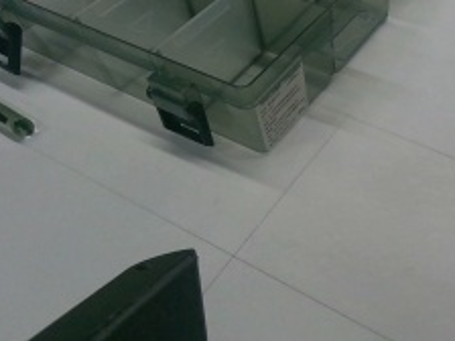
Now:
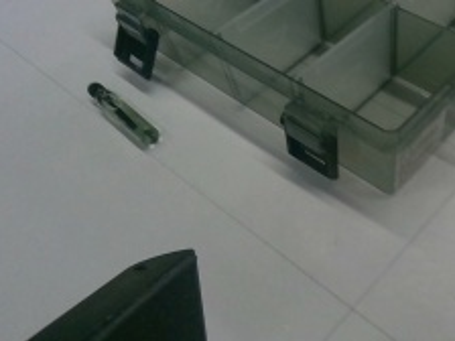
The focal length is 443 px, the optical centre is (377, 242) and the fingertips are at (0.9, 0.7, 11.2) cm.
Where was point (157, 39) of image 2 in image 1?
[20, 34]
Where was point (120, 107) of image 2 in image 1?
out of view
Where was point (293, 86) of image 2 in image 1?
[152, 58]
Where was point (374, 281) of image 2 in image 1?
[253, 229]
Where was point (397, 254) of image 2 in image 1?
[272, 204]
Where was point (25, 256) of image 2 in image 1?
out of view
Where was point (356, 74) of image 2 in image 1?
[221, 48]
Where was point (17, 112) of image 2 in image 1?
out of view
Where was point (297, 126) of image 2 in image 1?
[162, 97]
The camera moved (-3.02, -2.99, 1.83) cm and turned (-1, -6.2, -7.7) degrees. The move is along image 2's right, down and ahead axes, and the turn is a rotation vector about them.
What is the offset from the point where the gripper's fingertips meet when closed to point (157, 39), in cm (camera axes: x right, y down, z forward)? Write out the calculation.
Same point in image 1: (20, 34)
Lens distortion: small
Without the rotation = (20, 34) rotated by (1, 6.2, 7.7) degrees = (119, 0)
Disparity in y = 0 - 39 = -39 px
Pixels from centre = 0 - 242 = -242 px
Depth = (focal length * move down - pixels from centre * move ahead) / disparity = (443 * (-2.99) - (-242) * 1.83) / (-39) = (-1324.57 - (-442.86)) / (-39) = -881.71 / (-39) = 22.6 cm
Right of the camera ≈ -11.4 cm
Down from the camera ≈ -10.4 cm
Offset = (right, down, depth) - fingertips = (-11.4, -10.4, 22.6) - (0.9, 0.7, 11.2) = (-12.3, -11.1, 11.4) cm
Between the fingers? no
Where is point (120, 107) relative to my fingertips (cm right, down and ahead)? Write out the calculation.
Same point in image 1: out of view, so can't triangulate
Depth ≈ 21.9 cm
Right of the camera ≈ -12.8 cm
Down from the camera ≈ -6.8 cm
Offset = (right, down, depth) - fingertips = (-12.8, -6.8, 21.9) - (0.9, 0.7, 11.2) = (-13.7, -7.5, 10.7) cm
Between the fingers? no
